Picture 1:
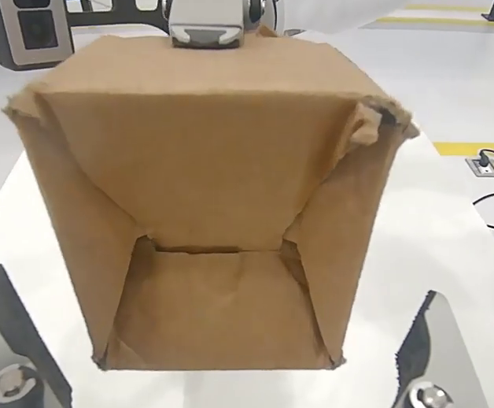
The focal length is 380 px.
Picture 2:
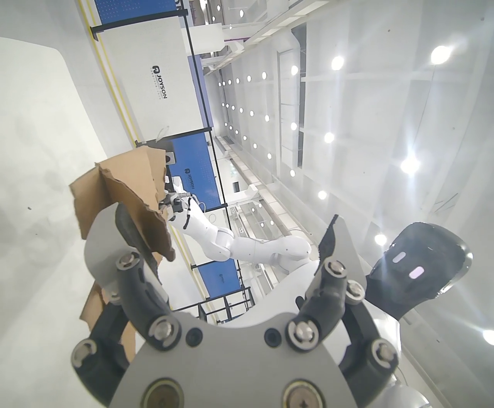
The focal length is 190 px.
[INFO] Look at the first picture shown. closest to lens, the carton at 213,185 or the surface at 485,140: The carton at 213,185.
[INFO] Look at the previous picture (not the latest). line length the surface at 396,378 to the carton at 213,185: 0.291 m.
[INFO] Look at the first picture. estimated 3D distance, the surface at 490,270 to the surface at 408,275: 0.097 m.
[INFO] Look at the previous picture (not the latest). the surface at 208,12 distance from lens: 0.114 m.
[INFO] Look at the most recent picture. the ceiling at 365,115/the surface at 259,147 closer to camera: The ceiling at 365,115.
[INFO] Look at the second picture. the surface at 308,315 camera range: 0.066 m.
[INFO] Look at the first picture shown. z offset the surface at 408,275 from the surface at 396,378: 0.092 m.
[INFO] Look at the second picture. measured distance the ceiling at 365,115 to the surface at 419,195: 1.858 m.
